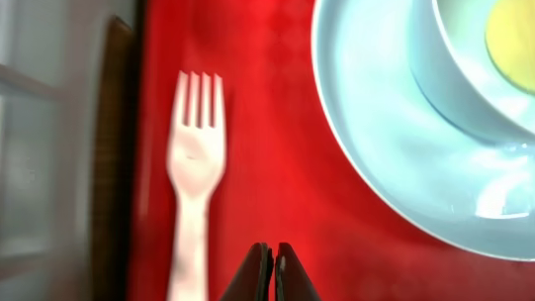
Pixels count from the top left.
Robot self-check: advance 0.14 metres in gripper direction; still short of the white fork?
No.
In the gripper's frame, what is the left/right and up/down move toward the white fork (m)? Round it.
0.04 metres left, then 0.00 metres up.
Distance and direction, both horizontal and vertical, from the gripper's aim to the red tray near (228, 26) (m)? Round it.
0.02 metres left, then 0.06 metres up.
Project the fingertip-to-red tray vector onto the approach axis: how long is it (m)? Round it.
0.11 metres.
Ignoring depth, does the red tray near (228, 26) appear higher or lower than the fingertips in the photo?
Higher.
